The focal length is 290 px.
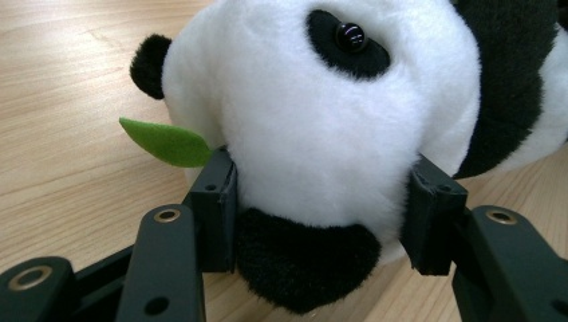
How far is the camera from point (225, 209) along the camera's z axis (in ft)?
0.245

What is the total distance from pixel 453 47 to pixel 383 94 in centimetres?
2.9

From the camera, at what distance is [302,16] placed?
9.3 centimetres

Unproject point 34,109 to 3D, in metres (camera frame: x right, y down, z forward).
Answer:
(-0.135, -0.028, 0.155)

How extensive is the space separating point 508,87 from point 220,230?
0.392 ft

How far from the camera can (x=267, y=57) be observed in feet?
0.299

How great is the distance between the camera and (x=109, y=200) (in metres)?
0.134

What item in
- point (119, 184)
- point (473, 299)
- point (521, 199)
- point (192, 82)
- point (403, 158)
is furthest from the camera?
point (521, 199)

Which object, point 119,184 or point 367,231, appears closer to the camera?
point 367,231

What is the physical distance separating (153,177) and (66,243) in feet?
0.147

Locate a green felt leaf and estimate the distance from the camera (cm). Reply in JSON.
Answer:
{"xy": [166, 142], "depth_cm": 11.6}

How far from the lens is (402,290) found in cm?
14.1

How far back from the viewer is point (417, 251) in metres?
0.078

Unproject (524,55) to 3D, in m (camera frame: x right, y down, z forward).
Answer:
(0.090, -0.040, 0.108)

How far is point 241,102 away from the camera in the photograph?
0.095 meters

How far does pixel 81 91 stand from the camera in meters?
0.171

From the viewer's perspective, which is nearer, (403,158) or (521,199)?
(403,158)

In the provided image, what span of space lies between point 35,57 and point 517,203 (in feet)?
1.098
